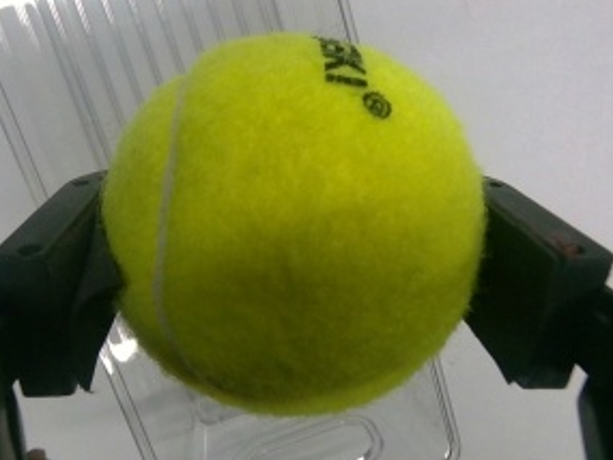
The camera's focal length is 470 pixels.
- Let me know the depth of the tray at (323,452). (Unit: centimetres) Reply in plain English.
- The tray at (323,452) is at a depth of 23.9cm.
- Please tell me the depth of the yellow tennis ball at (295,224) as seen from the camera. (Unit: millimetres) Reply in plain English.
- The depth of the yellow tennis ball at (295,224) is 57mm.
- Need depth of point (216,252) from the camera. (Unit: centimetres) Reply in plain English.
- Point (216,252) is at a depth of 6.0cm.
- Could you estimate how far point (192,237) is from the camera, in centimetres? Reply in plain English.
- The distance between the lens and point (192,237) is 6.1cm.
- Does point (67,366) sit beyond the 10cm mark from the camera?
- no
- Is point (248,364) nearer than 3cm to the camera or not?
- no
